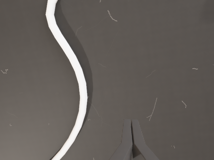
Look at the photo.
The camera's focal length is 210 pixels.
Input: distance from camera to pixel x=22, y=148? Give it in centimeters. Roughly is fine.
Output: About 20 centimeters.
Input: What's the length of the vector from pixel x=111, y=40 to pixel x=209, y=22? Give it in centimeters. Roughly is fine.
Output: About 7 centimeters.
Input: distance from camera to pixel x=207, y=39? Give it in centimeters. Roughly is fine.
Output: About 15 centimeters.
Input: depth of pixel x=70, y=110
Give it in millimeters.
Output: About 184 millimeters.
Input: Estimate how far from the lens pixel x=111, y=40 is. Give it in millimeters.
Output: About 159 millimeters.
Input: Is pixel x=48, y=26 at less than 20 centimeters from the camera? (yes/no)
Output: Yes.
